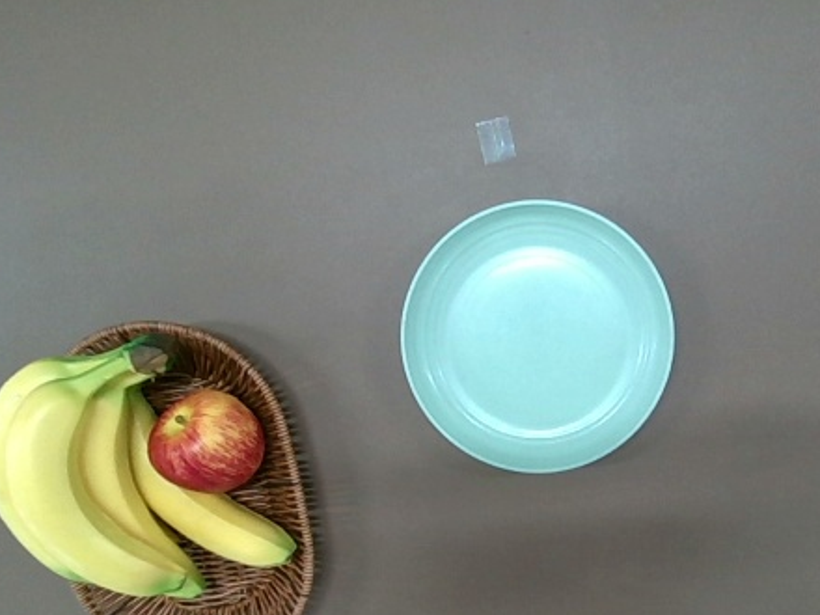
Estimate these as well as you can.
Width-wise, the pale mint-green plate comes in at 197 millimetres.
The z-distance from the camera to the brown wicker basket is 587 millimetres.
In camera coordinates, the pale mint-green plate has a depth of 539 millimetres.
